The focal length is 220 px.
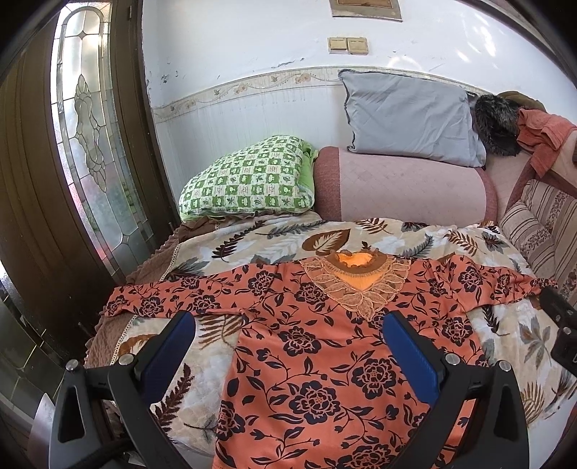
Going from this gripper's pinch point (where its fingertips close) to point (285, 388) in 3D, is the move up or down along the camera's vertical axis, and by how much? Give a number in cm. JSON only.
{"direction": "down", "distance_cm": 18.3}

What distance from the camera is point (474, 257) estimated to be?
492mm

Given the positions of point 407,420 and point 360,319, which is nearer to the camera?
point 407,420

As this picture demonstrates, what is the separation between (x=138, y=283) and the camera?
21.57 inches

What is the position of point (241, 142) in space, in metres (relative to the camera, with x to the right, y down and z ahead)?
(-0.231, -0.528, 1.003)

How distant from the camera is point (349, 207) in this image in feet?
2.481

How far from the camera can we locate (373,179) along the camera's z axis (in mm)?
718

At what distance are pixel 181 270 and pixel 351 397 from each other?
54.4cm

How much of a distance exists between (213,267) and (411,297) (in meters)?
0.515

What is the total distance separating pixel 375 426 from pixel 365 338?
0.165 meters

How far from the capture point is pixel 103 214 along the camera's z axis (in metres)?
0.719

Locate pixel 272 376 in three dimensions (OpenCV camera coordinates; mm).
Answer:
(-23, 205, 309)

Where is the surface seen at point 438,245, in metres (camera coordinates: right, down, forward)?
(0.463, -0.008, 0.564)

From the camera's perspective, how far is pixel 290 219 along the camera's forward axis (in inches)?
28.91

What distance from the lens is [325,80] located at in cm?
75.9

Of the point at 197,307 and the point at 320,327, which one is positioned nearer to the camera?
the point at 320,327

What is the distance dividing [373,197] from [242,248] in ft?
1.572

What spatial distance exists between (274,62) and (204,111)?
0.433 m

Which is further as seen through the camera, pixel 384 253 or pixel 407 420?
pixel 384 253

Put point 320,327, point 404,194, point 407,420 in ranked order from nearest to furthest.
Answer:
point 407,420, point 320,327, point 404,194

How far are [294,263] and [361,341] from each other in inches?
10.50

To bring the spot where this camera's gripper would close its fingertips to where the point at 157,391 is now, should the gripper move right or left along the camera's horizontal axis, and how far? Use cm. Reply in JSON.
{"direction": "left", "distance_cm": 5.0}

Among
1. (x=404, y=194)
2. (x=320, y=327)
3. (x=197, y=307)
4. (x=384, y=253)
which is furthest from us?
(x=404, y=194)

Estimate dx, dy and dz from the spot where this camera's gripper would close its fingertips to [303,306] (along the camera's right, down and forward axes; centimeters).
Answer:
(3.5, 8.8, 31.6)

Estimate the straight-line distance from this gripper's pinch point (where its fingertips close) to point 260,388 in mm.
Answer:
249

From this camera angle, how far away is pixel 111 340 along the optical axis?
37.6 cm

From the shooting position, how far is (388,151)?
745 mm
